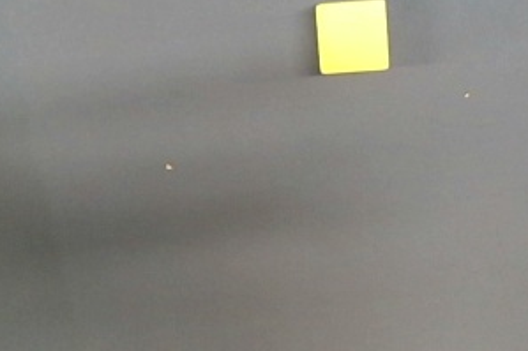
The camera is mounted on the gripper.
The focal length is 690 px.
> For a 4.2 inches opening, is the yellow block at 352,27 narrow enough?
Yes
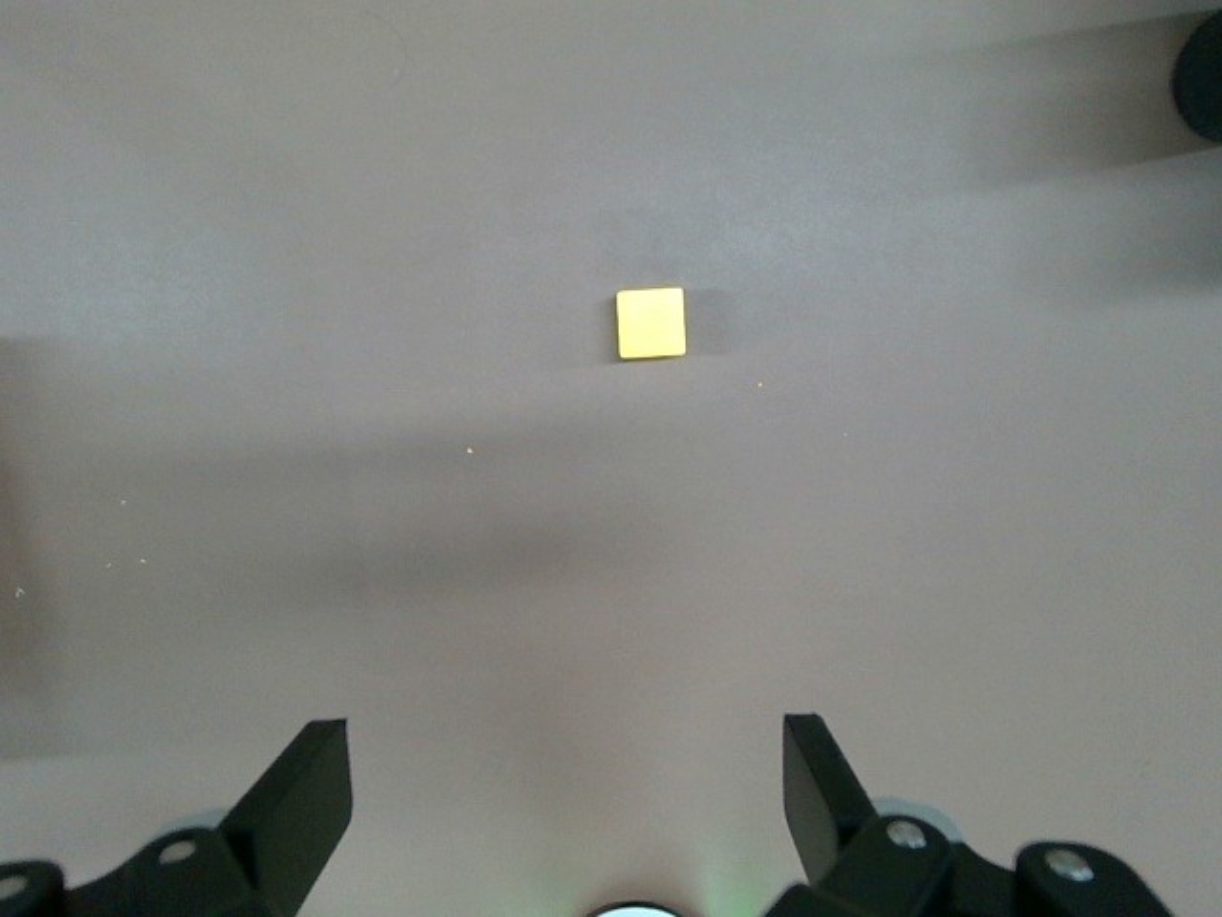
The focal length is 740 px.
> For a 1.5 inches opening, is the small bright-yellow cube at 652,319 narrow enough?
No
